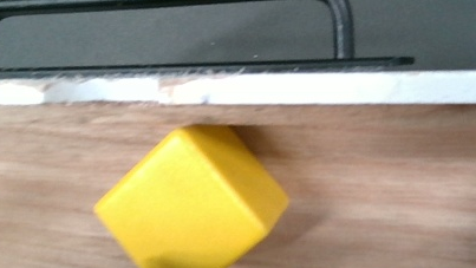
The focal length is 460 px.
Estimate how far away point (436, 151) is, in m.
0.184
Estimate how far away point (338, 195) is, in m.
0.194
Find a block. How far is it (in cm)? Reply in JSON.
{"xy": [197, 202], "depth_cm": 15.6}
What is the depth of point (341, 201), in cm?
19.4
